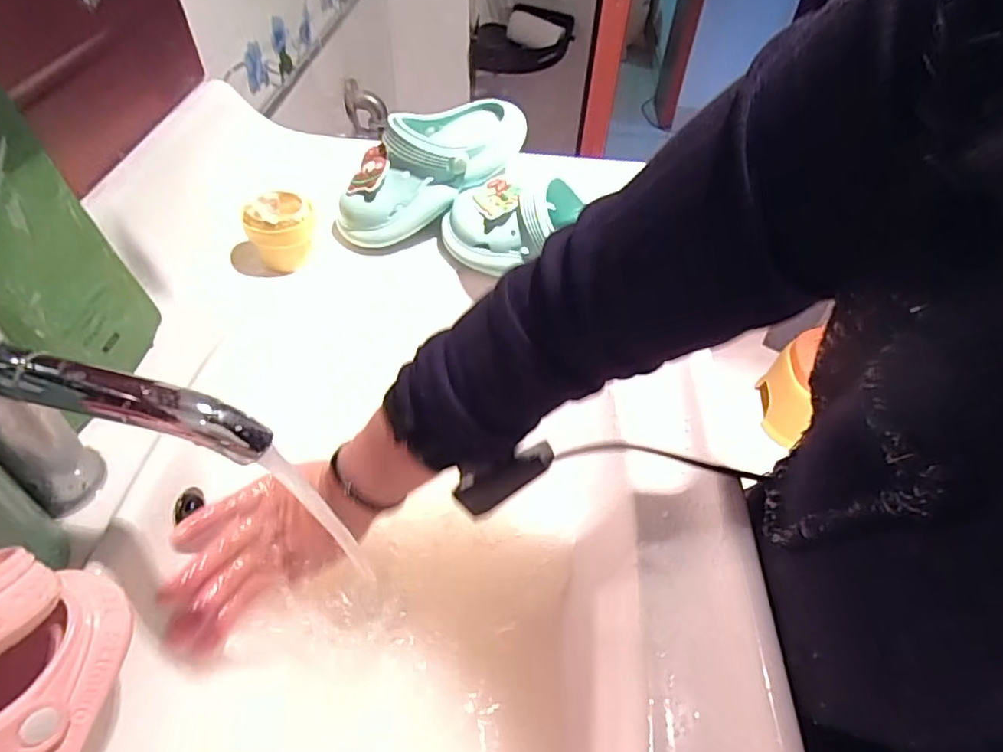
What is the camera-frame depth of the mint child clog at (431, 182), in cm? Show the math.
Edge pixels: (339, 234), (518, 107)
True span across the view: about 20.0 cm
Apparent span = sqrt((518 - 339)^2 + (234 - 107)^2) = 219 px
Focal length: about 570 px
Distance from the camera = focal length * true span / apparent span = 570 * 20.0 / 219 = 52.1 cm
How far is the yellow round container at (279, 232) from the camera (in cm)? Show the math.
Edge pixels: (278, 190), (278, 274)
True span across the view: about 7.3 cm
Apparent span = 274 - 190 = 84 px
Distance from the camera = focal length * true span / apparent span = 570 * 7.3 / 84 = 49.5 cm
